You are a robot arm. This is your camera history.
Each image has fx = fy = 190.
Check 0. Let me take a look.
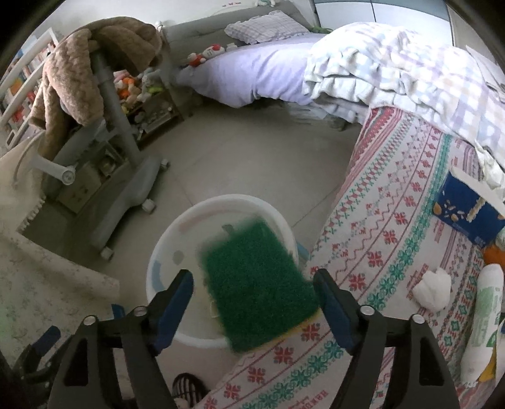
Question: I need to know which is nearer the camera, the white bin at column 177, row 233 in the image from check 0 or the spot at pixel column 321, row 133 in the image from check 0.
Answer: the white bin at column 177, row 233 in the image from check 0

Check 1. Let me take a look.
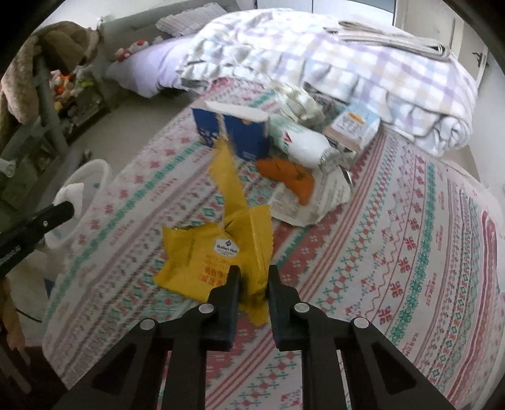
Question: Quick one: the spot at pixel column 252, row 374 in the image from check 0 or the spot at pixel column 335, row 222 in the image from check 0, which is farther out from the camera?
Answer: the spot at pixel column 335, row 222 in the image from check 0

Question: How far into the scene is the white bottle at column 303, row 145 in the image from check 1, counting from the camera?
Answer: roughly 16.7 cm

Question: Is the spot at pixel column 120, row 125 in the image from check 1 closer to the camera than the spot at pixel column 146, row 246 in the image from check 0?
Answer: nope

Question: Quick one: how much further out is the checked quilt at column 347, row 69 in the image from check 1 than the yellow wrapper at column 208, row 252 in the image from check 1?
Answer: roughly 4.4 cm

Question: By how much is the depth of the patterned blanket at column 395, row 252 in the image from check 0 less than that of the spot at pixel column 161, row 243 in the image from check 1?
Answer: 3.0 cm

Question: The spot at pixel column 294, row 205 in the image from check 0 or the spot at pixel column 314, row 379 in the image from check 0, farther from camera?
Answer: the spot at pixel column 294, row 205 in the image from check 0

